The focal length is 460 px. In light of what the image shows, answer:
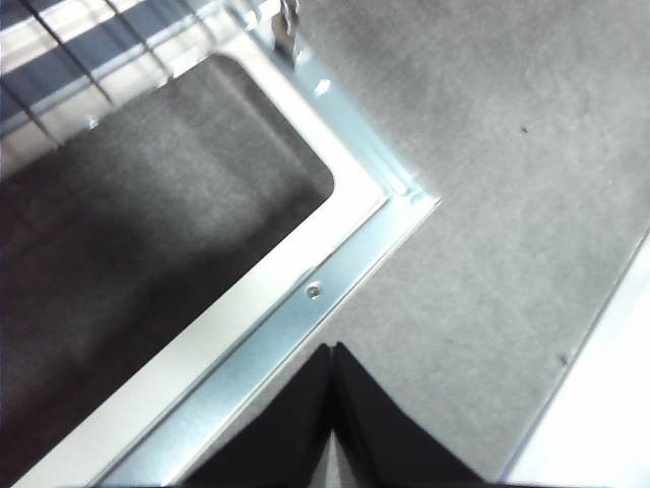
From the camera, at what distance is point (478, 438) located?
27.5 centimetres

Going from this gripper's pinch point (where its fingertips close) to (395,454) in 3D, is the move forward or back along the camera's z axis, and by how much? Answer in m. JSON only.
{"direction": "back", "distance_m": 0.053}

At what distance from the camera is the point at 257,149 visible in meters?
0.264

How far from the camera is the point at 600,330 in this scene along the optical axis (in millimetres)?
327

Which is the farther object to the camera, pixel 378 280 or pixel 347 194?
pixel 378 280

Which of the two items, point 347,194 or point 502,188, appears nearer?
point 347,194

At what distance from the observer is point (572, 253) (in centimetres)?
33.4

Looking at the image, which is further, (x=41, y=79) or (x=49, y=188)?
(x=49, y=188)

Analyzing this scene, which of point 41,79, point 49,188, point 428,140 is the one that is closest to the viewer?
point 41,79

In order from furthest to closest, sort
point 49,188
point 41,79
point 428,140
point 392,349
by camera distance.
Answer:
point 428,140
point 392,349
point 49,188
point 41,79

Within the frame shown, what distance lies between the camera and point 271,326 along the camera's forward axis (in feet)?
0.662

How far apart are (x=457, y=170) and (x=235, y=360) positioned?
19.9 centimetres

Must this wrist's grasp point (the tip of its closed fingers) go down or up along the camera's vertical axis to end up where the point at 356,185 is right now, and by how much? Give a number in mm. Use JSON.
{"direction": "up", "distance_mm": 59}

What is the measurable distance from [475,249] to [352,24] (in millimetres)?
169

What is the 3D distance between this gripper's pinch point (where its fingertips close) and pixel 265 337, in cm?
8.3

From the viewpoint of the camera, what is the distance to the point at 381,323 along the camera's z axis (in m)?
0.269

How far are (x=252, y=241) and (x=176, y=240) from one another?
39 millimetres

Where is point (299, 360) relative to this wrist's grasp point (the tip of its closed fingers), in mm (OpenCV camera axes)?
(-19, 33, 125)

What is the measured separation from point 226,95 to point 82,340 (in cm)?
14.9

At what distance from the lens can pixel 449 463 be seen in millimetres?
68

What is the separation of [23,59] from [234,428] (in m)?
0.189

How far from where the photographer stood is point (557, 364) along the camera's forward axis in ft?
1.009

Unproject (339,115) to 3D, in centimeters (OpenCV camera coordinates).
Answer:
(0.4, -6.6, 23.7)

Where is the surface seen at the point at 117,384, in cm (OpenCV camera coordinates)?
(-10.0, 6.5, 21.5)

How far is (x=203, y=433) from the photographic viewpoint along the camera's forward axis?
184 millimetres

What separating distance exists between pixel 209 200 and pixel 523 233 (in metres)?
0.212

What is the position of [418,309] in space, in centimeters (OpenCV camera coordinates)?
(5.2, 3.9, 28.0)
